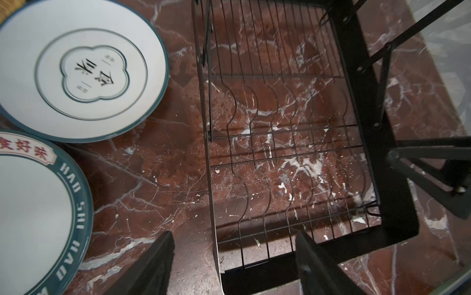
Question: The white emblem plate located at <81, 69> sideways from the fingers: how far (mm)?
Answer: 216 millimeters left

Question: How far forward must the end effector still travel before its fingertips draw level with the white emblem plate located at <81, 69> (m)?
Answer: 0.192 meters

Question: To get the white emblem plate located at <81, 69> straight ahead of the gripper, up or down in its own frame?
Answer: up

